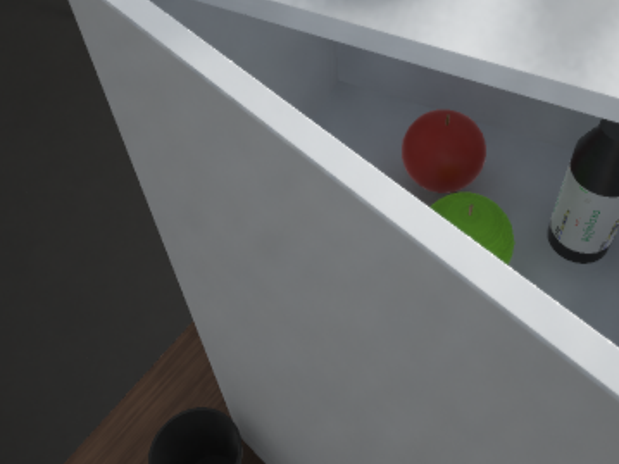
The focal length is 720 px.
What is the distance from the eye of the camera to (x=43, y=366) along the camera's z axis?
71.22 inches

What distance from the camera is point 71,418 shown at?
173.0 centimetres

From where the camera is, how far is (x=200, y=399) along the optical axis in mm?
841

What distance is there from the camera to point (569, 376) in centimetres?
20.7

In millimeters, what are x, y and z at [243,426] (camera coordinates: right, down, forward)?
(-63, 193, 746)

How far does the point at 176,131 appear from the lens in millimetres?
342

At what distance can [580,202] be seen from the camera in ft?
1.649

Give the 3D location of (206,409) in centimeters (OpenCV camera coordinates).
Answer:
(-9.9, 17.2, 73.2)

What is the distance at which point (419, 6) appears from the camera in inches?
11.67

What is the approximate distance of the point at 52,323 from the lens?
187.4 cm

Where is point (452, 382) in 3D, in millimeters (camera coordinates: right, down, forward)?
(55, 57, 275)

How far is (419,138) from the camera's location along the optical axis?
0.564 m
